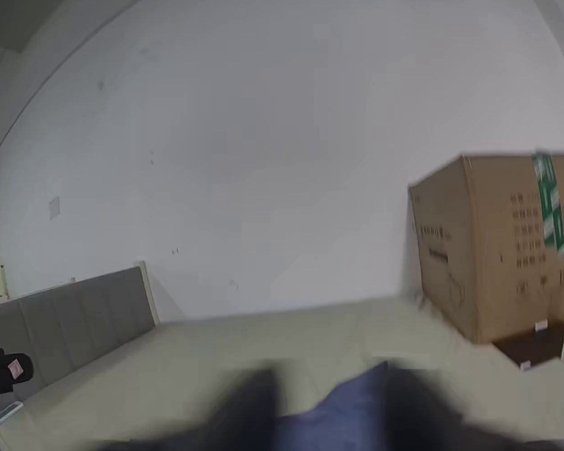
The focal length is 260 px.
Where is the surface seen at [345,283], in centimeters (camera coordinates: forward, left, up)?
(116.4, -29.9, -27.2)

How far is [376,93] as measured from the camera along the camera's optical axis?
1.14 meters

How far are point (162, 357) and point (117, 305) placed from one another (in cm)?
44.4

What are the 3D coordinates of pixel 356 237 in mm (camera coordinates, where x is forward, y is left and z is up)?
(1157, -345, -51)

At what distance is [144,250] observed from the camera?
148.2cm

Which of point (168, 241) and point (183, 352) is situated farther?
point (168, 241)

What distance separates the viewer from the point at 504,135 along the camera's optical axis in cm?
93.7

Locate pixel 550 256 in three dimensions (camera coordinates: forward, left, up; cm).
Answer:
(41.3, -69.2, -5.7)

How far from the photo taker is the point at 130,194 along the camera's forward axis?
1.52 meters

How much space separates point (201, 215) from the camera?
137.1 centimetres

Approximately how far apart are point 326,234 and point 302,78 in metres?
0.84

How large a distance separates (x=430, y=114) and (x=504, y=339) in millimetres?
1064

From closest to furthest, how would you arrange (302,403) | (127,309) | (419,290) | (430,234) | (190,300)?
(302,403) < (430,234) < (419,290) < (127,309) < (190,300)

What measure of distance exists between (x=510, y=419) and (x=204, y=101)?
70.45 inches

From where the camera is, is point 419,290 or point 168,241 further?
point 168,241

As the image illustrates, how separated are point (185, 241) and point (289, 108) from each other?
896mm

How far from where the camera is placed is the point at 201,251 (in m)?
1.37

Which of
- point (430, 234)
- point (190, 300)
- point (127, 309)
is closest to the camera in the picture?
point (430, 234)

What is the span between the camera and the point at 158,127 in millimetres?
1478

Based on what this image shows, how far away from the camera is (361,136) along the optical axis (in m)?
1.16

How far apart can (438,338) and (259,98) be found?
4.496ft

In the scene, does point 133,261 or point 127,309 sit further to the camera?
point 133,261

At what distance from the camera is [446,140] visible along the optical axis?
40.68 inches
